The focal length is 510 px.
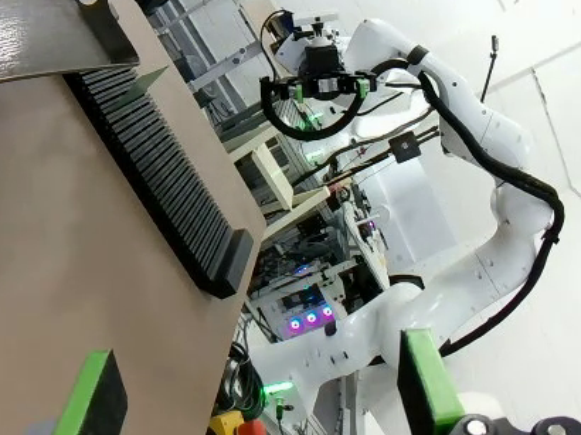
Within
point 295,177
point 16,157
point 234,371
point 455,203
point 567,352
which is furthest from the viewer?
point 455,203

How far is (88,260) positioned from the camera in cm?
53.4

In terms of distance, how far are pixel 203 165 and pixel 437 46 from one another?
3732 mm

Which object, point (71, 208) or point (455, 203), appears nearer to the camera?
point (71, 208)

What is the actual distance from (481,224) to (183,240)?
4.403 m

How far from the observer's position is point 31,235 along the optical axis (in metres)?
0.464

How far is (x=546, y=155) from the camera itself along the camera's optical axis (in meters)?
4.485

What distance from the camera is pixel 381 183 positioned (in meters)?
2.708

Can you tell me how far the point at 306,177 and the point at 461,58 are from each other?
239.3cm

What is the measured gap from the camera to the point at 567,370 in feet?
9.712

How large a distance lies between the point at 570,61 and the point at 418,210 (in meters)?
2.725

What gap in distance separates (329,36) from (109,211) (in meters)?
0.488

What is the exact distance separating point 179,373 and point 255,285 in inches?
104.02

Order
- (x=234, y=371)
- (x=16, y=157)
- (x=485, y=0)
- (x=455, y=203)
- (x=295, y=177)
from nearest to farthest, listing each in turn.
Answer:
(x=16, y=157), (x=234, y=371), (x=295, y=177), (x=485, y=0), (x=455, y=203)

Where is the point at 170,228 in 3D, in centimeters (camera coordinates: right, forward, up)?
(-16.8, 71.0, -1.6)

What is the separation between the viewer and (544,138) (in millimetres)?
4411

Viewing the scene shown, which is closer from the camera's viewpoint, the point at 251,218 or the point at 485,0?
the point at 251,218

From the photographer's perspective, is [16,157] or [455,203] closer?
[16,157]

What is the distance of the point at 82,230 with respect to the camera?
54.7 cm

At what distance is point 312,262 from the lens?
3225 millimetres

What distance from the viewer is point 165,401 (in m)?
0.553

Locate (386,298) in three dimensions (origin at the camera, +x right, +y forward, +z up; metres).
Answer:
(0.199, 1.042, -0.166)

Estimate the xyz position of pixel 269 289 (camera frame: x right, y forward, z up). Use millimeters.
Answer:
(-123, 3150, -446)
